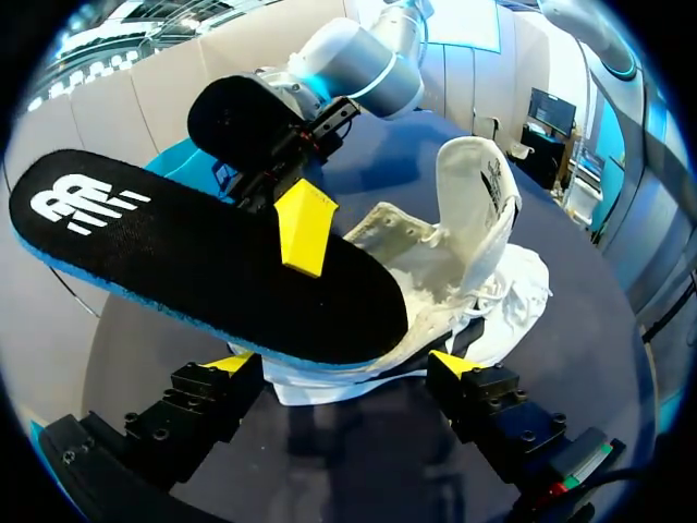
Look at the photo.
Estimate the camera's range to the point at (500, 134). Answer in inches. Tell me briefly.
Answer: 53.6 inches from the camera.
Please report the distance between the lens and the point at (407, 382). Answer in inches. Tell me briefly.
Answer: The point at (407, 382) sits about 7.0 inches away.
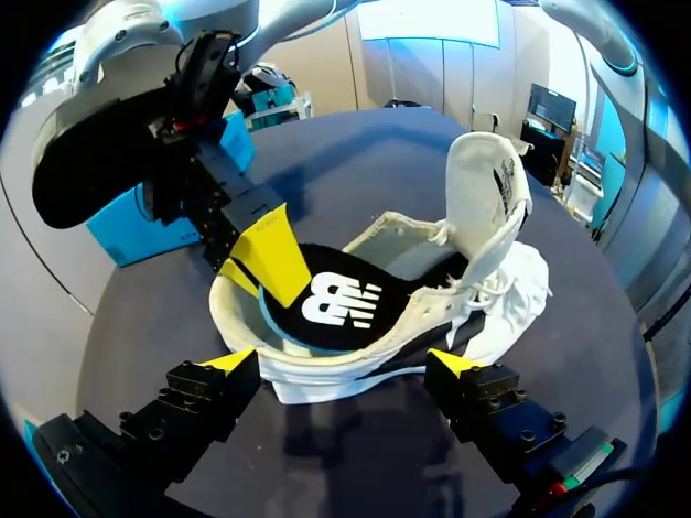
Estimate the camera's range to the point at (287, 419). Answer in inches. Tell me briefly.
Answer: 6.3 inches from the camera.
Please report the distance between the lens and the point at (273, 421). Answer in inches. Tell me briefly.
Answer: The point at (273, 421) sits about 6.2 inches away.
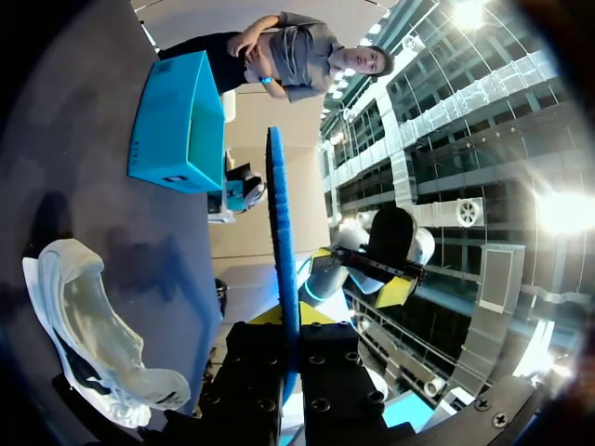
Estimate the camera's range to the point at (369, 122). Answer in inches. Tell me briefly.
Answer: 190.2 inches from the camera.
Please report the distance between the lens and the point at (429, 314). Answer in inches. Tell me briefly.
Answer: The point at (429, 314) sits about 137.8 inches away.
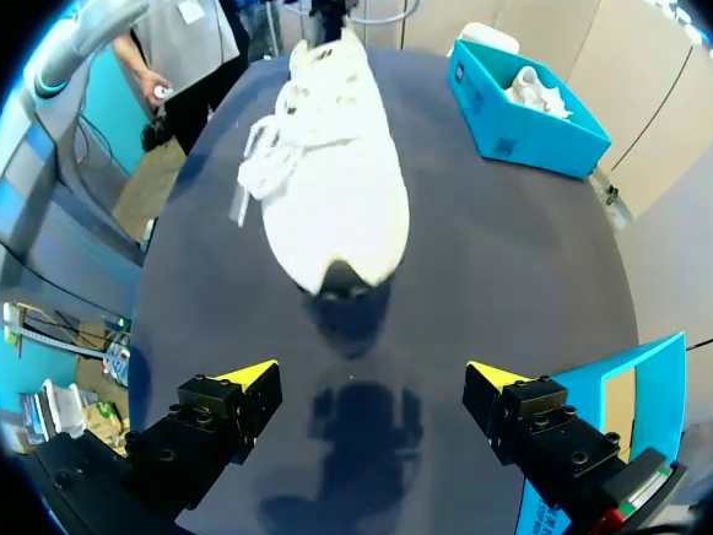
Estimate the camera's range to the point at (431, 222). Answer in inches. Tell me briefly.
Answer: 14.7 inches from the camera.
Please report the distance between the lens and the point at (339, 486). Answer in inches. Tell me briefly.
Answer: The point at (339, 486) sits about 9.4 inches away.
